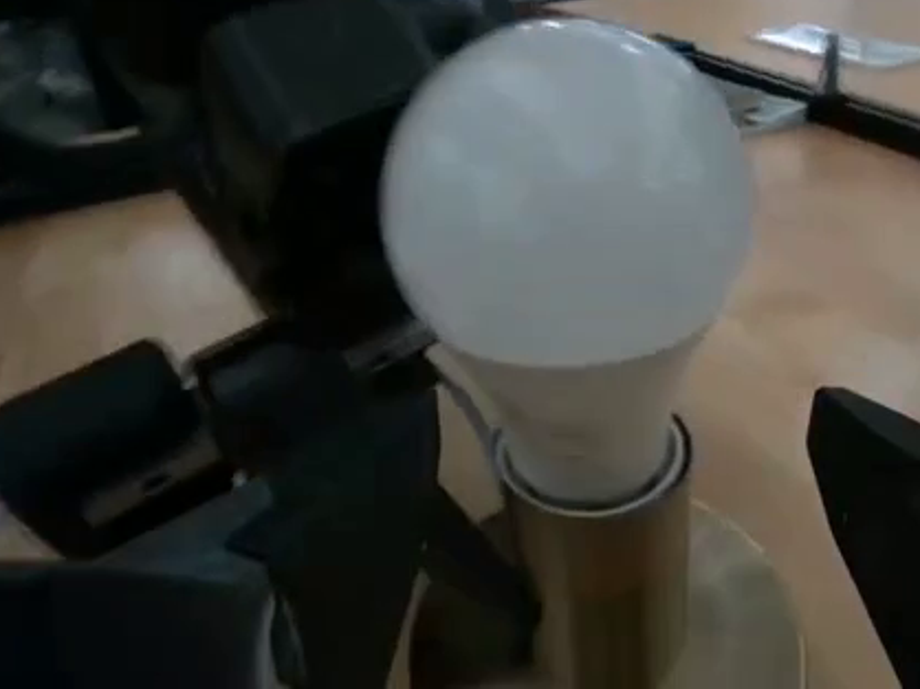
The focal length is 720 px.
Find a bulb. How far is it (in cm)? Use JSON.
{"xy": [566, 192], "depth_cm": 9.5}
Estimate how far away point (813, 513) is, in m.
0.22
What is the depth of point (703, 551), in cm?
20.0
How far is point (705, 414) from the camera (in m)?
0.26
